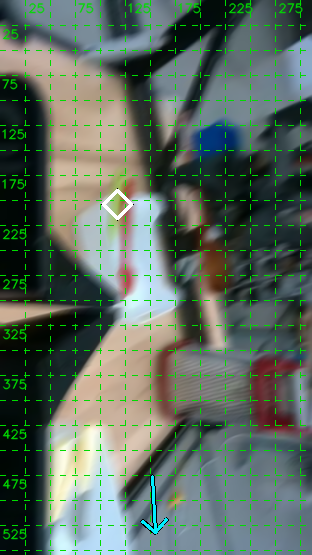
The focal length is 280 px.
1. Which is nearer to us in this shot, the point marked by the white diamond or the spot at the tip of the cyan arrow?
the point marked by the white diamond
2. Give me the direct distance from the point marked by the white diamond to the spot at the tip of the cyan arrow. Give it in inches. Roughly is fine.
83 in
